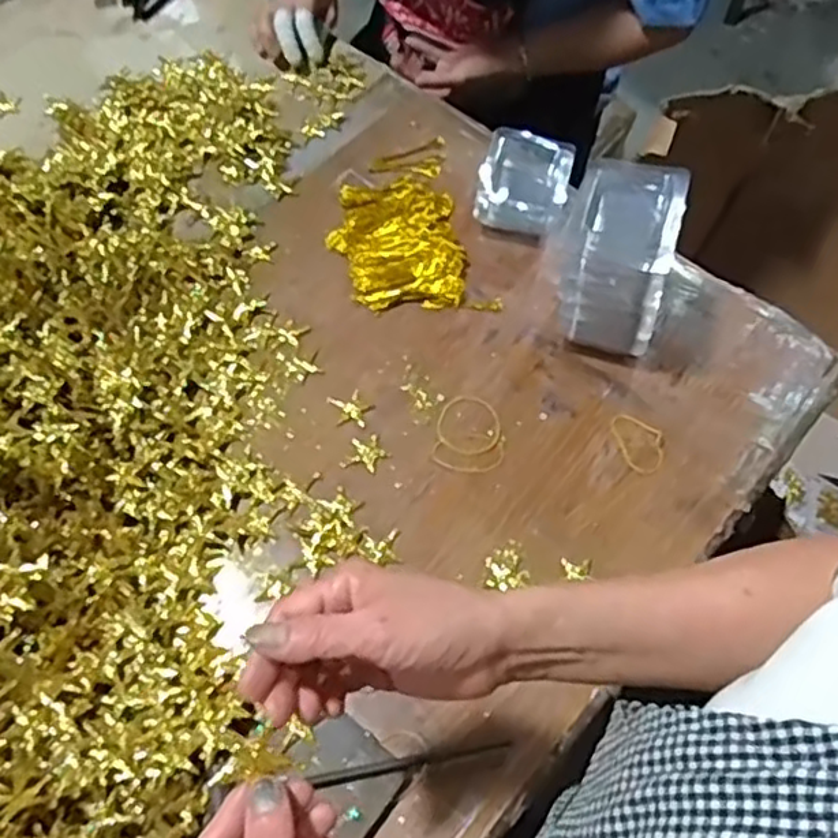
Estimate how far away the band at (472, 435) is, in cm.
67.7
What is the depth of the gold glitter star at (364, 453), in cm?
66.8
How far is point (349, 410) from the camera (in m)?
0.679
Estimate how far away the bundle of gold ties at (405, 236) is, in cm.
76.1
